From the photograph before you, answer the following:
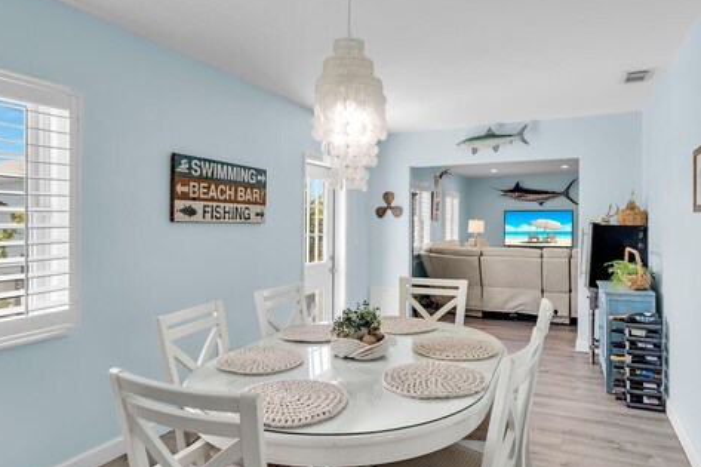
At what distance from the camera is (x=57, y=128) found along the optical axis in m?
2.61

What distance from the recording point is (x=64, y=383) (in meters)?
2.67

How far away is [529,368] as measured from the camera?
172cm

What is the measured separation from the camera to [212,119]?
12.2 feet

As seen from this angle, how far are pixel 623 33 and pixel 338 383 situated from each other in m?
2.59

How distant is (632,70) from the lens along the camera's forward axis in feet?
12.1

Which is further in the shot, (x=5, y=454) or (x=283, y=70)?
(x=283, y=70)

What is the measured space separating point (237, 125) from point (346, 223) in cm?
208

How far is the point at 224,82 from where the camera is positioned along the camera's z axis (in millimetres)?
3819

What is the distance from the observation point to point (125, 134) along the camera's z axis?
298 cm

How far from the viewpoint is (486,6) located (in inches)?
103

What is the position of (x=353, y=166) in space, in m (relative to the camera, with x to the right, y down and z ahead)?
(0.01, -0.30, 2.36)

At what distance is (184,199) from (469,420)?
7.92ft

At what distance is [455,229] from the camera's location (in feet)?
37.4

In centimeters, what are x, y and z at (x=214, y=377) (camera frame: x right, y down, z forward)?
(-51, 54, 199)

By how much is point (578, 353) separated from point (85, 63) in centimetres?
488

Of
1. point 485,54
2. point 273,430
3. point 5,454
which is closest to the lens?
point 273,430

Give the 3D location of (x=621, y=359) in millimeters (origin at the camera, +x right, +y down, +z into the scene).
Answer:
(1970, 911, 3858)

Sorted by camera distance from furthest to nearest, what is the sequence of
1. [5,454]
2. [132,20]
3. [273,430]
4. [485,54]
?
1. [485,54]
2. [132,20]
3. [5,454]
4. [273,430]

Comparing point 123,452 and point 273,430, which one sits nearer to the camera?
point 273,430

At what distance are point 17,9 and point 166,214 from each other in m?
1.36

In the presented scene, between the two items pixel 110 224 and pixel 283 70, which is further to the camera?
pixel 283 70

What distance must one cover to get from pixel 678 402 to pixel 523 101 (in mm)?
2645
